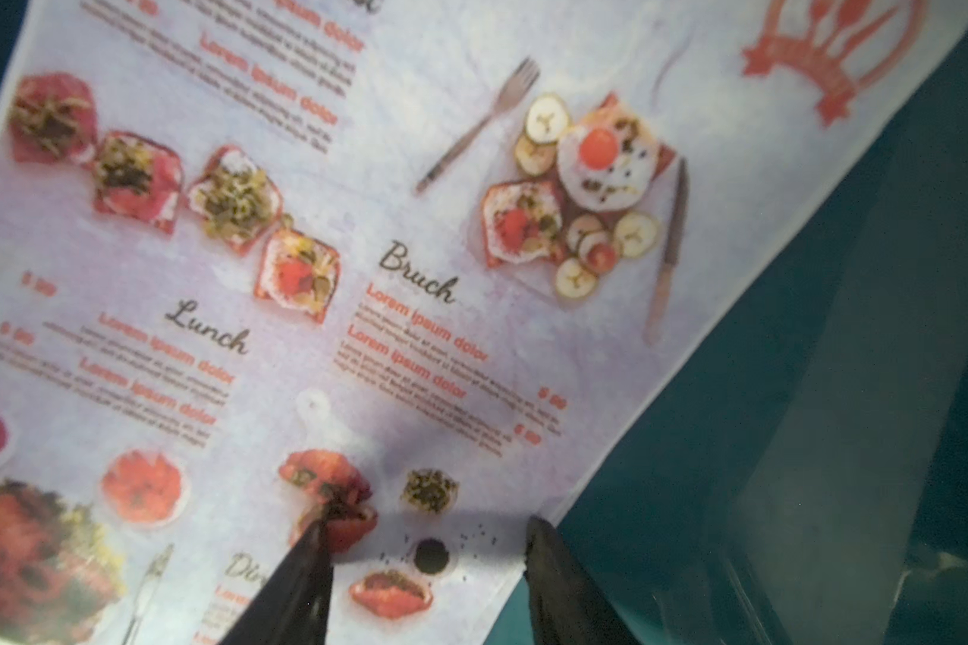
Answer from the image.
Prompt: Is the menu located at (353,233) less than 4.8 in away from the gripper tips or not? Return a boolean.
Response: True

